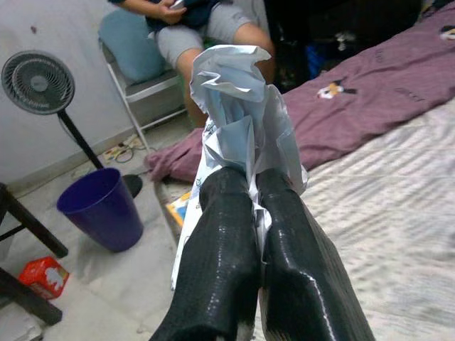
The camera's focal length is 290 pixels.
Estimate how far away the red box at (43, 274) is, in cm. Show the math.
Physical span: about 16.1 cm
Edges: (27, 263), (63, 289)
Span in the image = sqrt((63 - 27)^2 + (289 - 263)^2) = 44 px
Distance = focal length * physical span / span in the image = 290 * 16.1 / 44 = 106.1 cm
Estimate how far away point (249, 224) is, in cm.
6.3
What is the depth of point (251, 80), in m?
0.090
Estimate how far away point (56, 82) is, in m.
1.157
